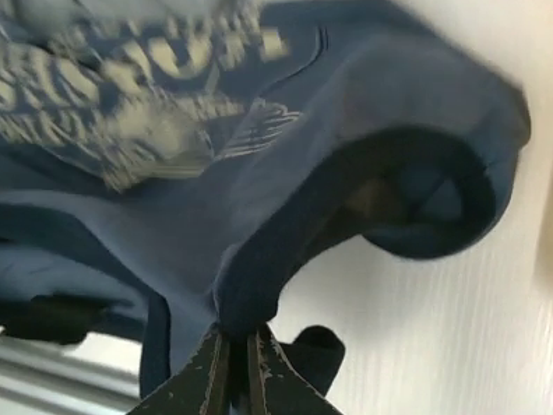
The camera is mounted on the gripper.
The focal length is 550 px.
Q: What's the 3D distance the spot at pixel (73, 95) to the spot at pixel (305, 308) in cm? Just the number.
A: 18.3
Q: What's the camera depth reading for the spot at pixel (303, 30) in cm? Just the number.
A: 29.2
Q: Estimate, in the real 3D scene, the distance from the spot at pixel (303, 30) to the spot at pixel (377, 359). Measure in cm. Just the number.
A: 19.0
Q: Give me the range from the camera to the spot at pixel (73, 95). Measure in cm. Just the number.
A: 30.7
